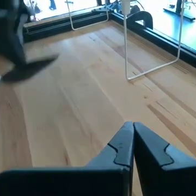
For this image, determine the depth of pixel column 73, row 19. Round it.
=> 58 cm
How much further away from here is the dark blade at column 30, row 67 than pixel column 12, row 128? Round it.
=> 14 cm
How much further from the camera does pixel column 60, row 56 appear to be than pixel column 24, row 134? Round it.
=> 17 cm
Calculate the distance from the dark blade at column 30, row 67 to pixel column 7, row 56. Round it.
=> 15 cm
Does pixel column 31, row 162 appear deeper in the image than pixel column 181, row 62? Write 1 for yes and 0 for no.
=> 0
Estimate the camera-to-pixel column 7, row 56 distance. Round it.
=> 27 cm
